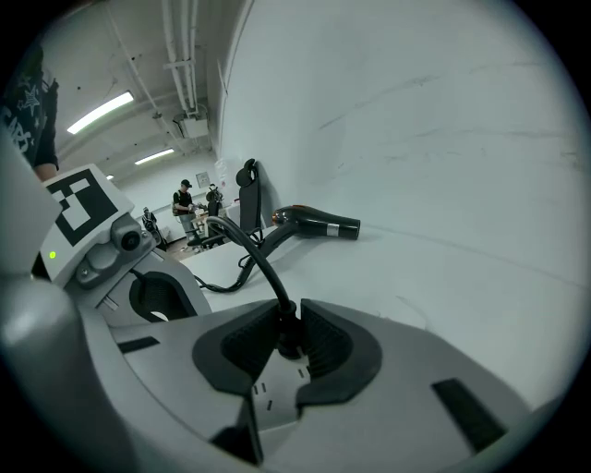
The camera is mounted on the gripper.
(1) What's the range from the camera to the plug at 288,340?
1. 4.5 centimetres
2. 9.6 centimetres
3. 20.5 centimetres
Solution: 2. 9.6 centimetres
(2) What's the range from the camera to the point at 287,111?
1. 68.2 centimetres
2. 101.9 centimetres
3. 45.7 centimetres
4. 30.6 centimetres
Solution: 3. 45.7 centimetres
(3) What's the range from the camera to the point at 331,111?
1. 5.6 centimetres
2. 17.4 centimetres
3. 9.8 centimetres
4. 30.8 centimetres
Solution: 4. 30.8 centimetres
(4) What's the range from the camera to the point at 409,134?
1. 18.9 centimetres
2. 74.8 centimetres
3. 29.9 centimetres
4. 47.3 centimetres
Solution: 1. 18.9 centimetres
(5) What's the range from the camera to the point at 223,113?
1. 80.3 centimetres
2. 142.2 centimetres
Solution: 2. 142.2 centimetres
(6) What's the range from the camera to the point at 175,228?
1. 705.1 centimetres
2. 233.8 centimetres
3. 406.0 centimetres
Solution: 3. 406.0 centimetres
